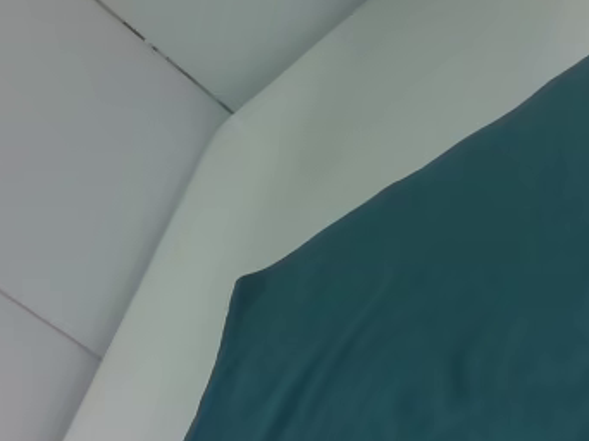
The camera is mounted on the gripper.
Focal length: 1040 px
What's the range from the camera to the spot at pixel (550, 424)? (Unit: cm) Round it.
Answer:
43 centimeters, roughly.
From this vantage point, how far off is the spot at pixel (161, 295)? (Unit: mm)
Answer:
The spot at pixel (161, 295) sits about 1026 millimeters away.
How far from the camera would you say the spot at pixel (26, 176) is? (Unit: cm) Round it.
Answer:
Roughly 109 centimeters from the viewpoint.
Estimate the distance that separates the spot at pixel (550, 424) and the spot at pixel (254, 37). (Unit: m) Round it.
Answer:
Around 0.83 meters, point to point.
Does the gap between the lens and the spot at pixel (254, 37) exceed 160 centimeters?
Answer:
Nope
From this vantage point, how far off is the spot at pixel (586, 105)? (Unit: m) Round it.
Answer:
The spot at pixel (586, 105) sits about 0.58 meters away.
